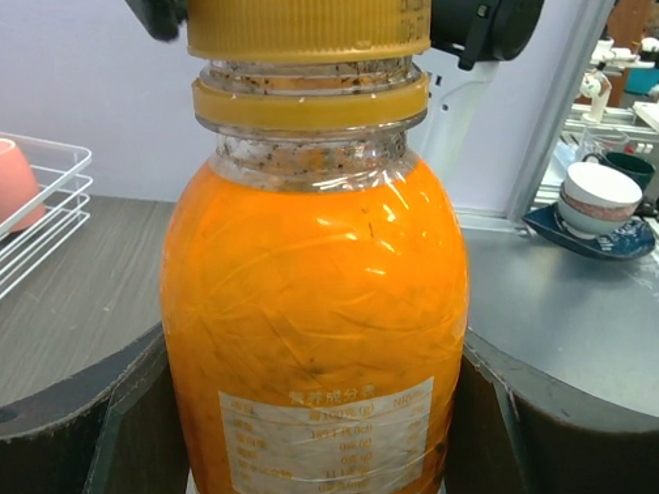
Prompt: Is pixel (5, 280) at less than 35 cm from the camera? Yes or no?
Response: No.

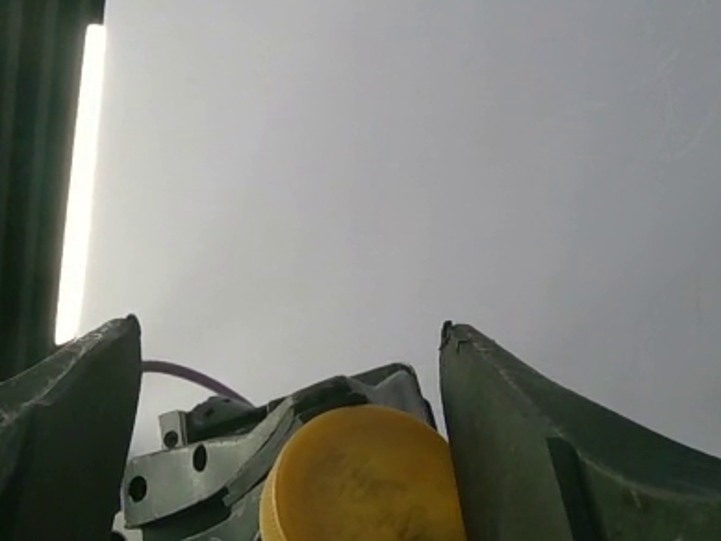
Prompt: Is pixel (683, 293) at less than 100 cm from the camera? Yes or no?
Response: Yes.

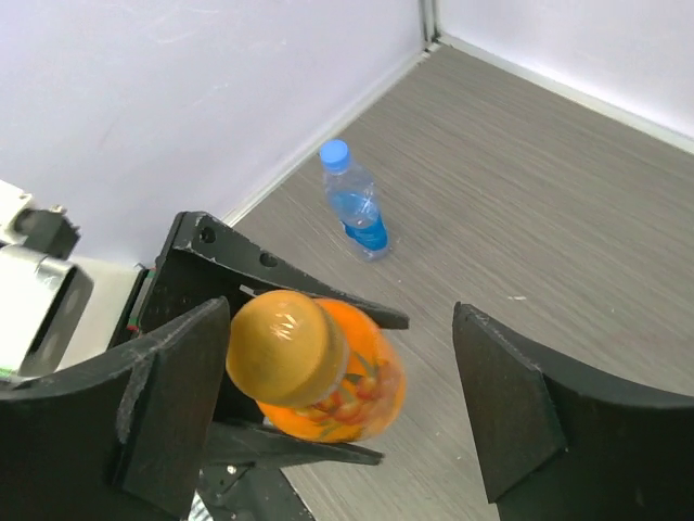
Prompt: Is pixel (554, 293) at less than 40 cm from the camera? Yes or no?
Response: No.

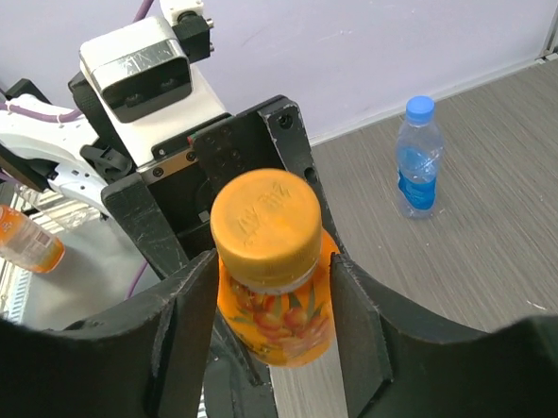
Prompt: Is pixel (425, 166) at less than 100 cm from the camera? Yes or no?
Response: Yes.

